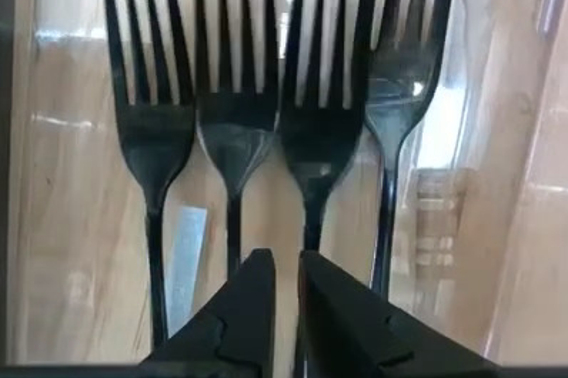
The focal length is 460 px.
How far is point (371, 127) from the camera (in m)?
0.124
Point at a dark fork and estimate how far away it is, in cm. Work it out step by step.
Position in the image: (156, 126)
Edges: (122, 151), (191, 144)
Apparent span = √((191 - 122)² + (151 - 144)²) = 69 px
Physical span ≈ 2.0 cm
Distance = focal length · physical span / apparent span = 460 · 2.0 / 69 = 13.3 cm
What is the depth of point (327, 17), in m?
0.120
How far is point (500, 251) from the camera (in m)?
0.133
